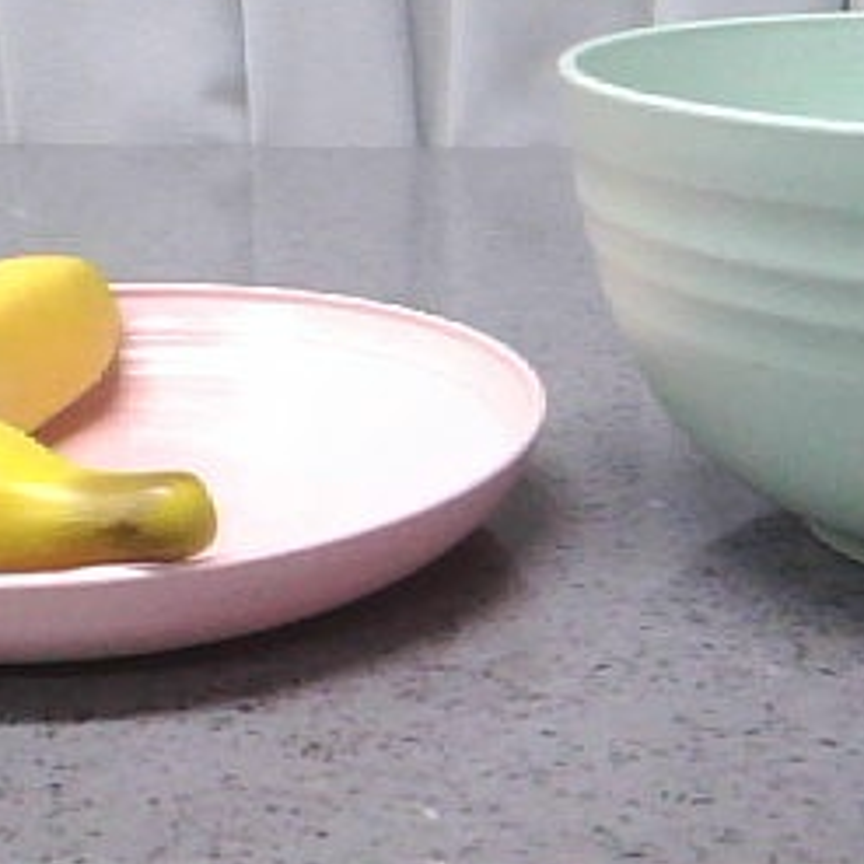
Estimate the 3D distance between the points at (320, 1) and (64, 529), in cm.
59.3
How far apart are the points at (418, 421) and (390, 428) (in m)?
0.008
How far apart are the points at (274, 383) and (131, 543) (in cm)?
17.7
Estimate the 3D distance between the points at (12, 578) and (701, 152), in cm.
13.4
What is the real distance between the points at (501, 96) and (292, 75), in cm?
10.1
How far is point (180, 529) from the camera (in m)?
0.280
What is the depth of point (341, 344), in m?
0.446
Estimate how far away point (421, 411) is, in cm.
42.3
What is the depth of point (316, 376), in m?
0.447
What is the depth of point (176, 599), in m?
0.286
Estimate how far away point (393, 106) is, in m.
0.831
